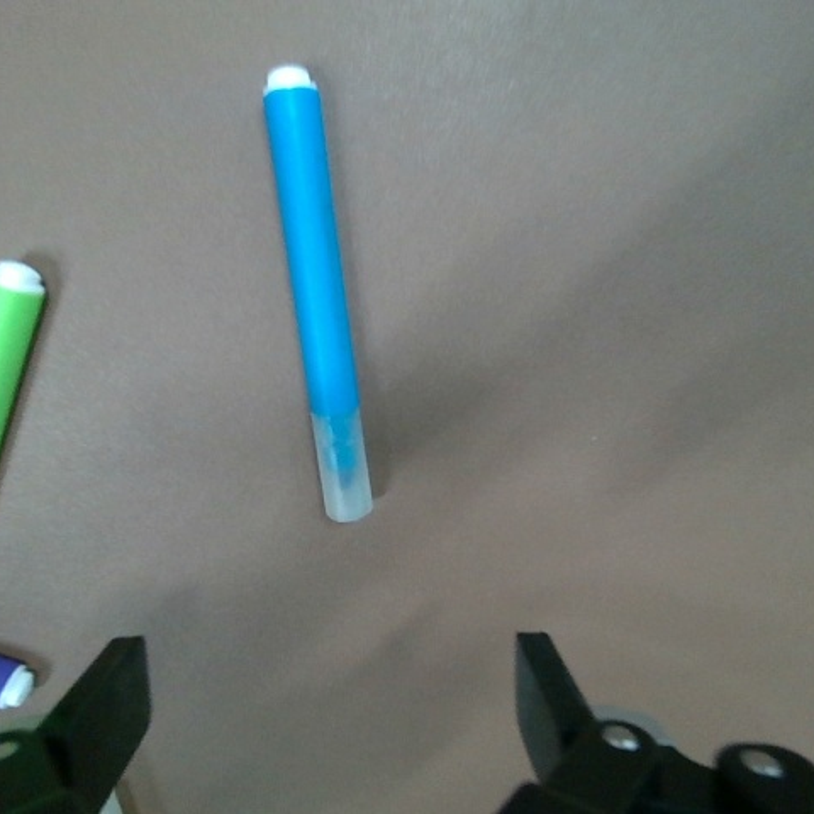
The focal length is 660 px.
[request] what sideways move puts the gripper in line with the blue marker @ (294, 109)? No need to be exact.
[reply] 1 cm left.
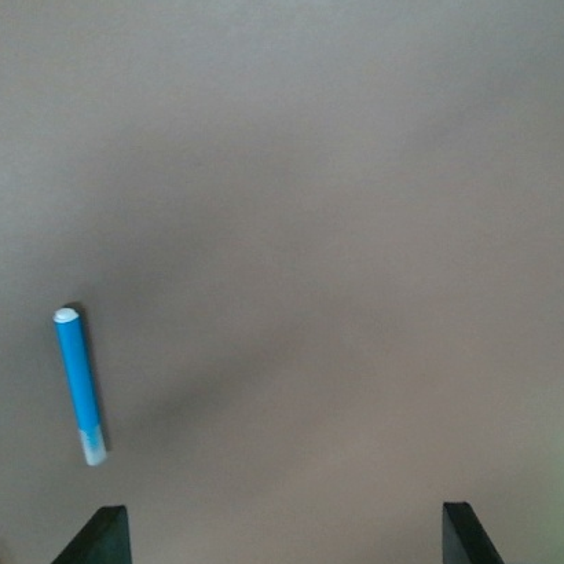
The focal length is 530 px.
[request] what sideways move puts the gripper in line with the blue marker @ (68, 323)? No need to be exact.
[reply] 16 cm left.
